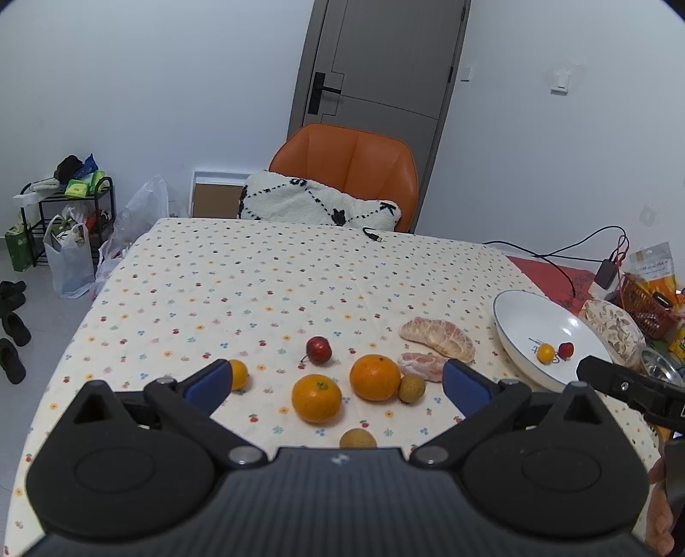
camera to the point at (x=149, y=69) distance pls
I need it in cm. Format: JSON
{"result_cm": 116.4}
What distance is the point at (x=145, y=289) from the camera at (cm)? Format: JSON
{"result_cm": 32.9}
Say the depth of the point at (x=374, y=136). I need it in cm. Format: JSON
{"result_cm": 99.3}
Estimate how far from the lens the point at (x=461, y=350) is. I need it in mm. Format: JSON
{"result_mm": 328}
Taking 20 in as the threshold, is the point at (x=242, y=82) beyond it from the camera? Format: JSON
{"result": true}
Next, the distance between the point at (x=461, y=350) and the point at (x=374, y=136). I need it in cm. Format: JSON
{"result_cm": 88.1}
